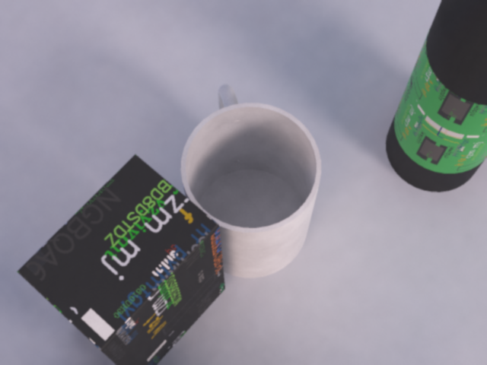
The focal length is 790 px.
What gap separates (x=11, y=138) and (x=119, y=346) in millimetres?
256

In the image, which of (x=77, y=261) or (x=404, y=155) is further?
(x=404, y=155)

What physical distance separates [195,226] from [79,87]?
25.6 centimetres

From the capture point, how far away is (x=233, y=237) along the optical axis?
19.60 inches

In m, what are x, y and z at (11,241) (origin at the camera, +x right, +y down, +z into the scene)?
(-0.178, 0.045, 0.600)

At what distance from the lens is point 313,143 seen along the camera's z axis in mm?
505

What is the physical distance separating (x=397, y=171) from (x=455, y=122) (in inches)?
4.60

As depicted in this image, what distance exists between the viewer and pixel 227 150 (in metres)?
0.572

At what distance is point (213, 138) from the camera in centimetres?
54.0

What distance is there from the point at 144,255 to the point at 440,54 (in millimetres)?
209

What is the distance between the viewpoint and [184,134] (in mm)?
632

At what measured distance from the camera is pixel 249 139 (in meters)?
0.563

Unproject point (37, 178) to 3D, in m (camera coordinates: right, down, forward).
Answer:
(-0.162, -0.003, 0.619)

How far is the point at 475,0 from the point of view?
0.426 m

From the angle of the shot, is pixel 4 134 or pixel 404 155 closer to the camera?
pixel 404 155

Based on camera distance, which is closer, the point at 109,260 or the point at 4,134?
the point at 109,260

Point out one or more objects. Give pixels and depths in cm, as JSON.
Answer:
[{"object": "box", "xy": [132, 266], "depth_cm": 43.1}]

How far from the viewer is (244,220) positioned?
60.2cm
